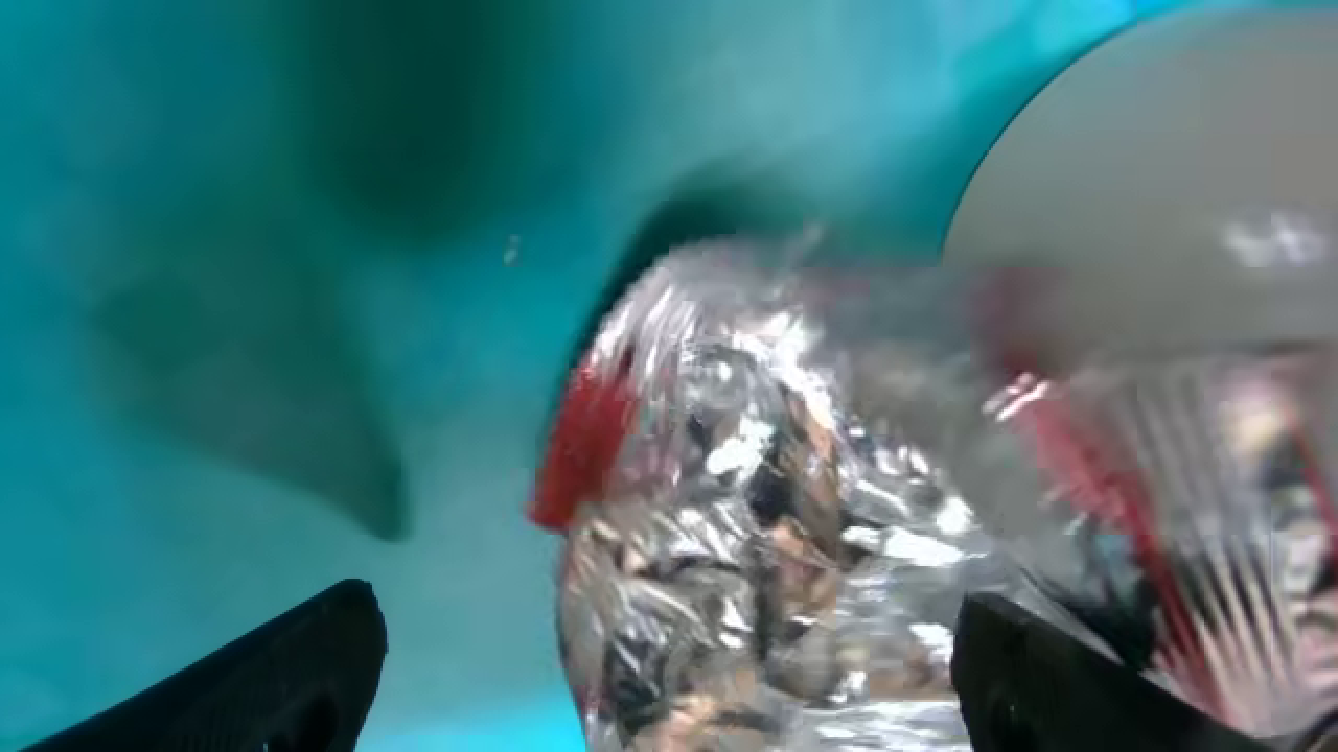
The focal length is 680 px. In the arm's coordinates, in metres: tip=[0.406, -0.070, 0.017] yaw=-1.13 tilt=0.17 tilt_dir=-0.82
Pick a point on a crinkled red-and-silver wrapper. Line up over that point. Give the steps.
Crinkled red-and-silver wrapper: pixel (774, 521)
Where the gripper would land: (664, 611)
Error right in the image ≈ 0.016 m
Error up in the image ≈ 0.013 m
Image right, in the arm's axes = (cos(yaw), sin(yaw)) = (cos(-1.13), sin(-1.13)) = (0.427, -0.904)
Image up, in the arm's axes = (-sin(yaw), cos(yaw)) = (0.904, 0.427)
Move = error right × image right + error up × image up = 0.016 × (0.427, -0.904) + 0.013 × (0.904, 0.427) = (0.019, -0.009) m
New position = tip + move = (0.406, -0.070) + (0.019, -0.009) = (0.425, -0.079) m
Distance to move = √(0.019² + (-0.009)²) = 0.021 m
Lined up before moving (within 0.02 m)? 0.021 ≥ 0.02, so no
